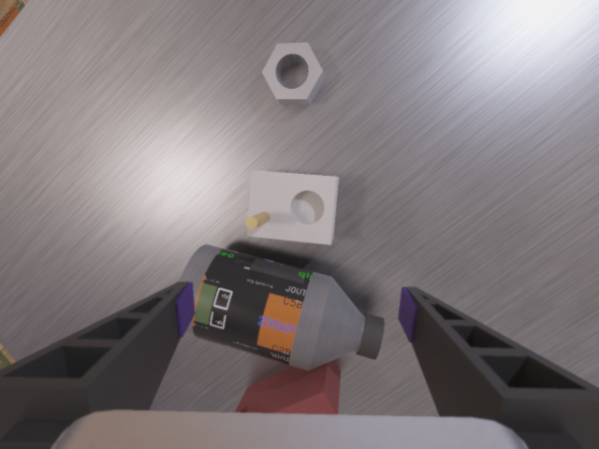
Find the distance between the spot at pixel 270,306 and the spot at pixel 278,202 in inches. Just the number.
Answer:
2.9
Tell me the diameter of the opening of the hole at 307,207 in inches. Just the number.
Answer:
1.0
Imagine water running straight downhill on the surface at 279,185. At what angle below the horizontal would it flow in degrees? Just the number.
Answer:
0
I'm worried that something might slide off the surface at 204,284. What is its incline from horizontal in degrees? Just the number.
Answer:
29
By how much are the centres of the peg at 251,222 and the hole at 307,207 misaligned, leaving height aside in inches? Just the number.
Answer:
1.3
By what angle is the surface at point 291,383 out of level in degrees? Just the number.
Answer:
90
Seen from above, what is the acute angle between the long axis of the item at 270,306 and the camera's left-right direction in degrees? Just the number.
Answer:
13
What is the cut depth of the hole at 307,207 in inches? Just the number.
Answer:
0.4
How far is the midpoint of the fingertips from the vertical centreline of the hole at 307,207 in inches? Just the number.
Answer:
1.2
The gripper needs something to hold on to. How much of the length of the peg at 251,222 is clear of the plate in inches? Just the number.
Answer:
1.3
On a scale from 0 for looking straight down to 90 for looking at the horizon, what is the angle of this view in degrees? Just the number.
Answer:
11
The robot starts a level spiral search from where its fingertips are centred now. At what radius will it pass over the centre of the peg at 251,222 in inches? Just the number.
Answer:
1.8
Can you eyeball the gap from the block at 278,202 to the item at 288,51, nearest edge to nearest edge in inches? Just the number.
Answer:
2.1
